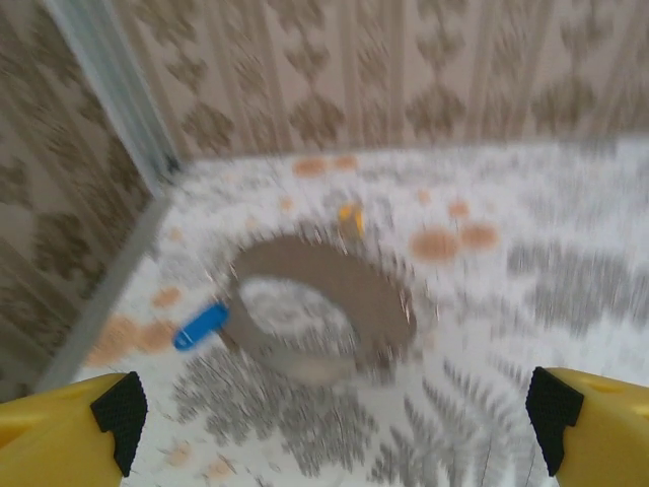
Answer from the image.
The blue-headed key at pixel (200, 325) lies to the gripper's left.
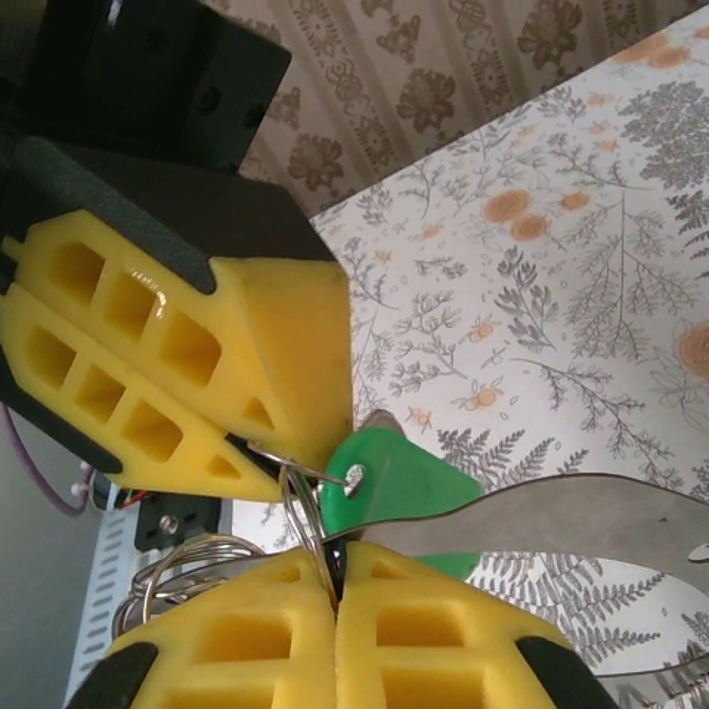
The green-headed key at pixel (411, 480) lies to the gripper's right.
